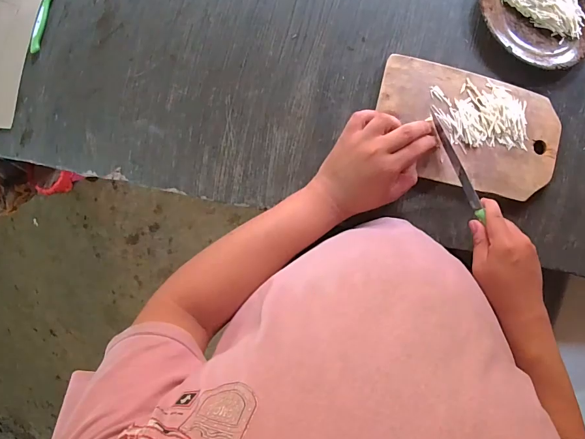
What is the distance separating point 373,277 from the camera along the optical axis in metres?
0.363

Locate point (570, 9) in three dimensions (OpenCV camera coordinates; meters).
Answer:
(0.394, -0.338, 0.439)

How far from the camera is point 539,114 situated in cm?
47.7

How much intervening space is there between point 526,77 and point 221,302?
51.5 cm

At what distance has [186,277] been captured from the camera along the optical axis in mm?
440

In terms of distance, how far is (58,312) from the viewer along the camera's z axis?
1971 millimetres

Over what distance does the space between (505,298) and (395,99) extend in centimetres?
29.4

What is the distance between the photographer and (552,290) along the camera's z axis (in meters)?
0.641

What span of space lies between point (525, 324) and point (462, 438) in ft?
0.784

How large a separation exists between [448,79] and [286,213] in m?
0.285

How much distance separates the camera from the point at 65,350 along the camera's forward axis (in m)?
1.889

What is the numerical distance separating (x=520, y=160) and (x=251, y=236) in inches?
15.05

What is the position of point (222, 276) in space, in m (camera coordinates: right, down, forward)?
(-0.080, 0.062, 0.447)

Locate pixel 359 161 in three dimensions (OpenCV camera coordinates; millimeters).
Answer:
(79, -71, 477)

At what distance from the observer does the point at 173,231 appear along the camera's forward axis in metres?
1.704

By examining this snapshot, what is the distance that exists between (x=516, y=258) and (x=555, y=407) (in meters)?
0.197

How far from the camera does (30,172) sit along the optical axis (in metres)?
1.600

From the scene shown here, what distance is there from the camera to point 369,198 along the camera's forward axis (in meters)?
0.495
